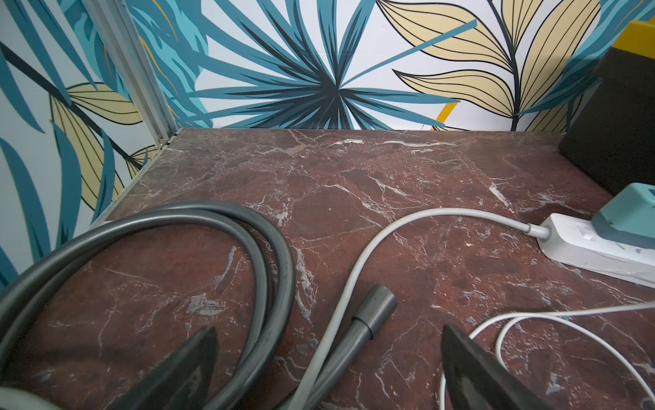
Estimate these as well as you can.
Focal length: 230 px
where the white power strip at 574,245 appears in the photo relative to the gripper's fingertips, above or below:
Above.
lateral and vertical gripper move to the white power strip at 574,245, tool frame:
Right by 22.8 centimeters, down by 3.8 centimeters.
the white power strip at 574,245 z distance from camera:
21.0 centimeters.
